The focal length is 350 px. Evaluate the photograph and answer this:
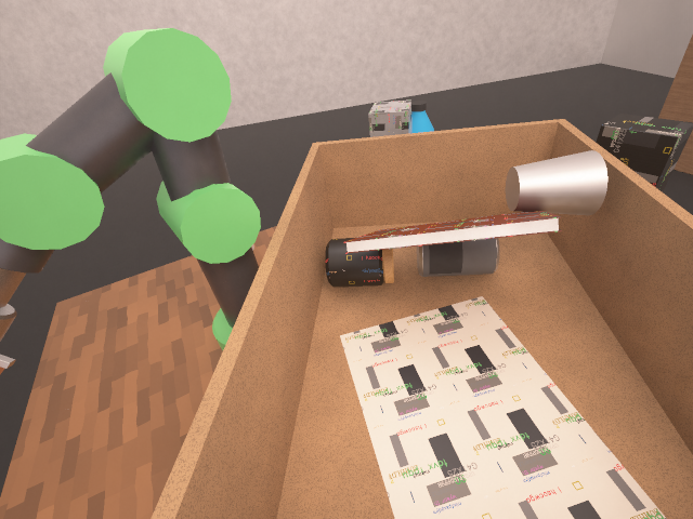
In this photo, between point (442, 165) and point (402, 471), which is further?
point (442, 165)

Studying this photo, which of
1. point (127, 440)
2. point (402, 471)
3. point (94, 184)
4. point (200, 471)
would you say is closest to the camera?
point (200, 471)

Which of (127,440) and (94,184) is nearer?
(94,184)

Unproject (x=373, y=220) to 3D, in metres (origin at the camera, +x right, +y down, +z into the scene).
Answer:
(0.051, -0.076, 0.669)

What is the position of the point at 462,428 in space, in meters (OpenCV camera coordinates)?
(0.119, 0.173, 0.357)

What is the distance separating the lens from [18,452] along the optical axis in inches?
15.75

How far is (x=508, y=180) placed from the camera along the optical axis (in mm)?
440

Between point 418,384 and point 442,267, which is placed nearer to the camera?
point 418,384

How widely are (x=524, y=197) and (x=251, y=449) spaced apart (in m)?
0.379

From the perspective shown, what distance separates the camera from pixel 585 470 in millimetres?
315

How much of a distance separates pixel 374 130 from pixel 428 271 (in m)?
0.273

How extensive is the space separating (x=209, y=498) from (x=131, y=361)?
35.1 cm

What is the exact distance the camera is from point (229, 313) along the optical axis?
440mm

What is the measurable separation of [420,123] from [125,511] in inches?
28.05

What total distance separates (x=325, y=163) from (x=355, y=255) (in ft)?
0.656

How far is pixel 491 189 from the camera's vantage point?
0.612 meters

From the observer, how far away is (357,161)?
0.599 meters

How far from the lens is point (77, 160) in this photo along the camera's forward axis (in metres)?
0.291

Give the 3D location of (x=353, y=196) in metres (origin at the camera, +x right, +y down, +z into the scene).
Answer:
(0.013, -0.116, 0.641)

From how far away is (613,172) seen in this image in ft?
1.338

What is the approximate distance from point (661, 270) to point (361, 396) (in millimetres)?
330

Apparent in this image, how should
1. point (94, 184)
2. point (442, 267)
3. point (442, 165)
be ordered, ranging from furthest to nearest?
point (442, 165) > point (442, 267) > point (94, 184)

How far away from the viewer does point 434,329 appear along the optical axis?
1.514ft
